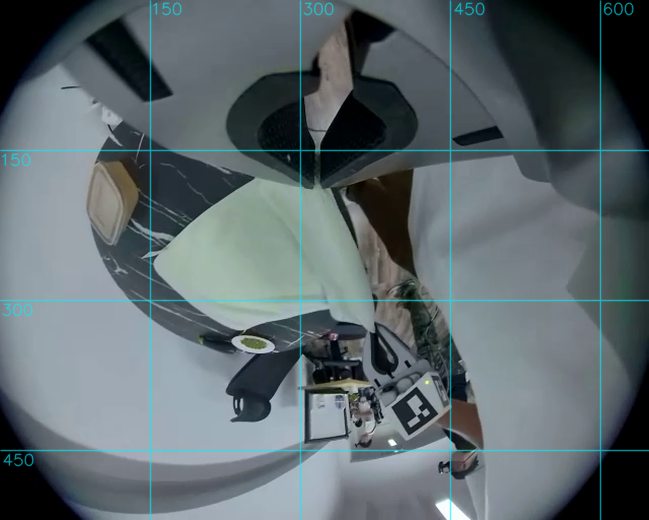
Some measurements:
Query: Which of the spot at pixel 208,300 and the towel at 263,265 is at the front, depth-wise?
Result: the towel at 263,265
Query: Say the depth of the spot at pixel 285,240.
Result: about 25.2 centimetres
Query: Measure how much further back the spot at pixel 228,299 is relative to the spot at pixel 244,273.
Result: about 4.6 centimetres
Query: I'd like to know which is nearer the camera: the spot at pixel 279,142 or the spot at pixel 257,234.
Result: the spot at pixel 279,142
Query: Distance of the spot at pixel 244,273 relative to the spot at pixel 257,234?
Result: about 9.5 centimetres
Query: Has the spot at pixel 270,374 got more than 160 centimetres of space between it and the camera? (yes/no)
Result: no
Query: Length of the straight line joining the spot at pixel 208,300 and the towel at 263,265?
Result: about 20.7 centimetres
